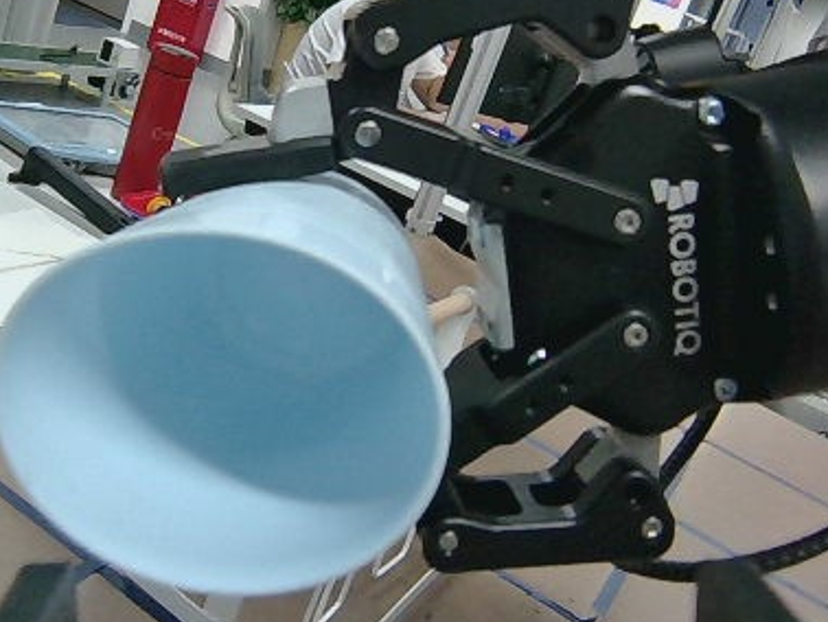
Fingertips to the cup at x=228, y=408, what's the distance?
6.6 cm
